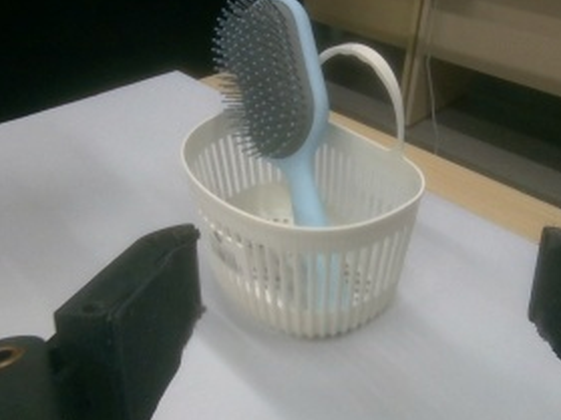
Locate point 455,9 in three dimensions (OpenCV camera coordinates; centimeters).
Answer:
(62.8, -72.1, 151.9)

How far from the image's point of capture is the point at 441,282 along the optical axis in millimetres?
318

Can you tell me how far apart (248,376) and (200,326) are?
5.1 cm

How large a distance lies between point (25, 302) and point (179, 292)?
0.282 metres

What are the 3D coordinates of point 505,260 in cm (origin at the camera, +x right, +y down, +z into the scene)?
(18.3, 4.1, 33.6)

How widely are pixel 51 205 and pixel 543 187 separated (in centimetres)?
159.3

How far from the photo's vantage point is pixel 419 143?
173.9 cm

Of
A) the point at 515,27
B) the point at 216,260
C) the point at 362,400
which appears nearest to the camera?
the point at 362,400

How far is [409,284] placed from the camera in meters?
0.317

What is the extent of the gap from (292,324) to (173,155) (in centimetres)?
26.0

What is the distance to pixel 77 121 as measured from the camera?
1.746 ft

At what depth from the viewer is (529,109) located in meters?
1.964

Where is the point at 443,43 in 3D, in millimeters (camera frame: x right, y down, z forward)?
(617, -631, 1606)

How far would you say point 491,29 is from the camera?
1.458 m

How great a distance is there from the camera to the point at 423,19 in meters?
1.578

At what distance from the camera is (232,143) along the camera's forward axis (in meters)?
0.332

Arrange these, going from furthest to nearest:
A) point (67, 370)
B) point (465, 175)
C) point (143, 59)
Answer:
point (143, 59), point (465, 175), point (67, 370)

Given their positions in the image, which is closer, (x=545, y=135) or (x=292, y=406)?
(x=292, y=406)

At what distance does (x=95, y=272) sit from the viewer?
33.9 cm

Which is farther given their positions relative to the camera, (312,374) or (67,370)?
(312,374)

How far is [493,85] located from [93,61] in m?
1.940

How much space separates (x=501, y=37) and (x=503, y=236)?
1373 millimetres

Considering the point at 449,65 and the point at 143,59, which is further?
the point at 449,65
